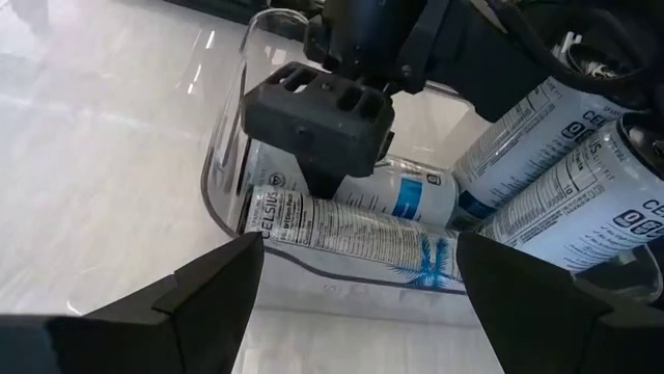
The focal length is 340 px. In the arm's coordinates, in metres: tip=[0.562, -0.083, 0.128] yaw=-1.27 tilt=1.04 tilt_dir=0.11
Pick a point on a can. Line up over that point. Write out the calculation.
Can: at (584, 216)
Going straight down, the gripper lands at: (288, 345)
Offset right in the picture ≈ 0.122 m
Offset up in the picture ≈ 0.038 m
Picture right, in the arm's axes = (cos(yaw), sin(yaw)) = (cos(-1.27), sin(-1.27)) = (0.296, -0.955)
Picture up, in the arm's axes = (-sin(yaw), cos(yaw)) = (0.955, 0.296)
Move = offset right × picture right + offset up × picture up = 0.122 × (0.296, -0.955) + 0.038 × (0.955, 0.296) = (0.072, -0.105) m
Target = tip + move = (0.562, -0.083) + (0.072, -0.105) = (0.634, -0.188) m
Distance to move = √(0.072² + (-0.105)²) = 0.127 m
Lined up already (within 0.02 m)? 0.127 ≥ 0.02, so no
